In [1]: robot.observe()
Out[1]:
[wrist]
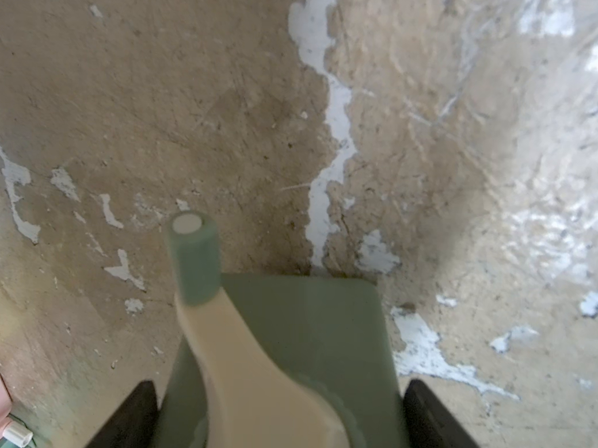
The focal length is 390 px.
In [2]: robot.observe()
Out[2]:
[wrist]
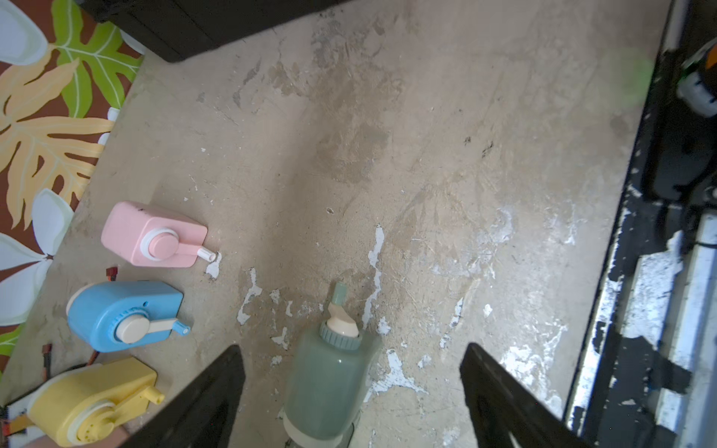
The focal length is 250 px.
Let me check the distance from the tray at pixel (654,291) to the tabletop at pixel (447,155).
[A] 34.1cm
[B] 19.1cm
[B]
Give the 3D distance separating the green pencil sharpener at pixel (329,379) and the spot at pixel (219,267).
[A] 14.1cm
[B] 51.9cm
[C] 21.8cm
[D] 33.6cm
[C]
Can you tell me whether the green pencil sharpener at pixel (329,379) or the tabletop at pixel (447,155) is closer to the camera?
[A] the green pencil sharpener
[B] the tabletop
[A]
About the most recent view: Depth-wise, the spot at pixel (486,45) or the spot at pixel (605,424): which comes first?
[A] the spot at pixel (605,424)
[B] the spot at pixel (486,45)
[A]
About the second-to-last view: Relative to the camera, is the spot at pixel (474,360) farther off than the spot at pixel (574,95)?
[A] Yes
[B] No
[A]
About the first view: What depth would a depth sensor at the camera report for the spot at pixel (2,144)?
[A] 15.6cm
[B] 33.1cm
[A]
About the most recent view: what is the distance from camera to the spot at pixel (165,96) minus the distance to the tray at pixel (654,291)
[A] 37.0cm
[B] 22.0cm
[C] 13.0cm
[B]
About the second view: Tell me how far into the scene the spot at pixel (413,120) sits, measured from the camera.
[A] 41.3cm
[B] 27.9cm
[B]
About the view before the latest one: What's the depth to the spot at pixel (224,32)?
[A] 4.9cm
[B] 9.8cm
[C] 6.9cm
[B]
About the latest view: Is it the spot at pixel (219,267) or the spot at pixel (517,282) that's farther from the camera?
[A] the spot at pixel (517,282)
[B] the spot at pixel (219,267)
[B]
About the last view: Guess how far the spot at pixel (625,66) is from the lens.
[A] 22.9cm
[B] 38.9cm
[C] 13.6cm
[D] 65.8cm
[A]
